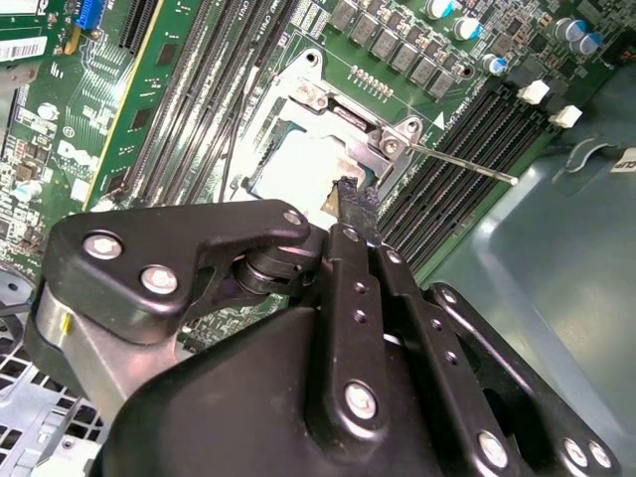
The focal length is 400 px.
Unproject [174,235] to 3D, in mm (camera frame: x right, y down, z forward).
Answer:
(-30, 0, 83)

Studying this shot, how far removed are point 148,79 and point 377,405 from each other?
147 mm

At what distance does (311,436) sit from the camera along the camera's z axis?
0.199 feet

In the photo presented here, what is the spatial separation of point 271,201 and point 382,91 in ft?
0.305

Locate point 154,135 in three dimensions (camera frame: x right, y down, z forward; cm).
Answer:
(-7.5, -4.7, 18.2)

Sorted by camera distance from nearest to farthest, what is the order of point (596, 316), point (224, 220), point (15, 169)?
1. point (224, 220)
2. point (596, 316)
3. point (15, 169)

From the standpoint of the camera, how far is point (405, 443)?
67mm

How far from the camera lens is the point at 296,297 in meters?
0.116

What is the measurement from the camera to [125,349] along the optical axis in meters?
0.067

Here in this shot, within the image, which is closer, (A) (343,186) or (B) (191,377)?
(B) (191,377)

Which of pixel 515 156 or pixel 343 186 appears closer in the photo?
pixel 343 186

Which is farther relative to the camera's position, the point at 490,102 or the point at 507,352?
the point at 490,102

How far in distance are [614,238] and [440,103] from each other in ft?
0.293

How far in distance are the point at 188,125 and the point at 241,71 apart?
35 mm

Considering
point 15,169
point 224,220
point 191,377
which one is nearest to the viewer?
point 191,377

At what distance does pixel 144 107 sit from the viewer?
6.46 inches

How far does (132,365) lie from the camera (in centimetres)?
6.6

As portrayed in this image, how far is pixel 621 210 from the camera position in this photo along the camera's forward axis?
5.78 inches

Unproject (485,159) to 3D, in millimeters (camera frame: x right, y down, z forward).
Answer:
(82, -38, 191)

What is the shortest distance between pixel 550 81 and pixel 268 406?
18.0 cm

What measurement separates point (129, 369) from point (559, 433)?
0.281 feet

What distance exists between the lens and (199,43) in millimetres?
164

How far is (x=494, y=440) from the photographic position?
0.218ft
